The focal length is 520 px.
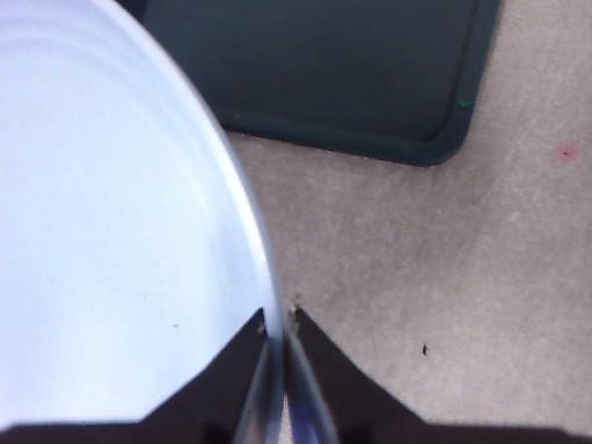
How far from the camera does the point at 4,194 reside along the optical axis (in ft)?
0.60

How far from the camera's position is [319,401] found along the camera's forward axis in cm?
8.7

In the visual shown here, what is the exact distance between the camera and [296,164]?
327 millimetres

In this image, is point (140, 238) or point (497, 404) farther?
point (497, 404)

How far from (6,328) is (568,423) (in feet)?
0.87

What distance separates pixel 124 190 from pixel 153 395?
0.07 meters

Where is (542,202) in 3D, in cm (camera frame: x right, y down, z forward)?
(13.5, -1.1, 29.3)

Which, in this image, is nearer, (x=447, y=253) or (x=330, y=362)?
(x=330, y=362)

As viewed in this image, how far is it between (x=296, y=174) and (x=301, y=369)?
0.762 feet

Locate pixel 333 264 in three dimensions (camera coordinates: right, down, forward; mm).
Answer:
(22, 26, 311)

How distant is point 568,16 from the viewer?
308 mm

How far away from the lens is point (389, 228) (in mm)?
308

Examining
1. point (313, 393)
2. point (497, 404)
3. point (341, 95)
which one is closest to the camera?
point (313, 393)

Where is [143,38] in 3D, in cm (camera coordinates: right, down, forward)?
(-3.6, -4.3, 12.1)

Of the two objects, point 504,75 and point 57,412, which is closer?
point 57,412

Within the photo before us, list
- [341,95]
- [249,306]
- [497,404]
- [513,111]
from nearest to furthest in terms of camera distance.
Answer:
[249,306]
[497,404]
[513,111]
[341,95]

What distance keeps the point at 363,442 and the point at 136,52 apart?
11.3 cm

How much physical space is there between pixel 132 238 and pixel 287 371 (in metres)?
0.07

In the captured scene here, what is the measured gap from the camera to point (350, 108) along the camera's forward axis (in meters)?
0.32

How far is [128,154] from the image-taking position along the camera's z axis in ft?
0.51

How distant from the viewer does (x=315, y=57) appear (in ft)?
1.09

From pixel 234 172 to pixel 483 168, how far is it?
0.22 meters

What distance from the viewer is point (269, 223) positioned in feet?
1.06
